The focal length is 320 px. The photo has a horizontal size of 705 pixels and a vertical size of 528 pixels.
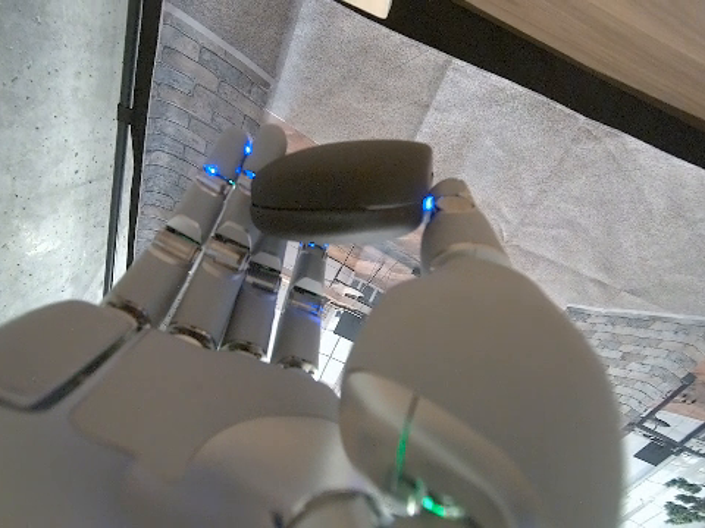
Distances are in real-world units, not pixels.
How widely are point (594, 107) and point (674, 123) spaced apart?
13.0cm

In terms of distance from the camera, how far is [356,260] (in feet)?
2.028

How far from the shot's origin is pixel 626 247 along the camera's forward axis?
630 mm

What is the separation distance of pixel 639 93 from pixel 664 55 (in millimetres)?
141

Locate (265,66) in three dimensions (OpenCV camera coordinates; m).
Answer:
(-0.138, -0.282, 0.493)

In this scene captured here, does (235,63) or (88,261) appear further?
(88,261)

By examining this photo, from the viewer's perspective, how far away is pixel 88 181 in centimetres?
62.6

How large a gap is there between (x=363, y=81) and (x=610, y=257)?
1.653 ft

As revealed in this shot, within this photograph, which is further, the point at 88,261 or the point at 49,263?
the point at 88,261

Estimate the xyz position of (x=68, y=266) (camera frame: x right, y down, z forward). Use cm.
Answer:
(-64.6, 0.4, 64.7)

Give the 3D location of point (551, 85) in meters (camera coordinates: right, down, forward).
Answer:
(0.291, -0.248, 0.550)

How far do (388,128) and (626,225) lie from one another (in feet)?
1.380

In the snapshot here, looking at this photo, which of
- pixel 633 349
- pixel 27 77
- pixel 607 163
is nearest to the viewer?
pixel 27 77

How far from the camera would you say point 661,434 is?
2.661 ft

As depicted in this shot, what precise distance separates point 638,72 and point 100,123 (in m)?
0.903

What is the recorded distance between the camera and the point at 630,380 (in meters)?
0.745

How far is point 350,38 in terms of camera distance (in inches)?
19.13

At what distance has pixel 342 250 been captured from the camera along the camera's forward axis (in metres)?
0.608

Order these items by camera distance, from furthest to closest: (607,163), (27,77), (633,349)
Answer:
1. (633,349)
2. (607,163)
3. (27,77)

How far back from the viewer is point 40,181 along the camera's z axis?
493 millimetres

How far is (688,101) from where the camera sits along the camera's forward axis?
21.12 inches

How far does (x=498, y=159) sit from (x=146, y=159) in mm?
574

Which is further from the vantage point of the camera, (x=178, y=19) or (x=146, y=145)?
(x=146, y=145)
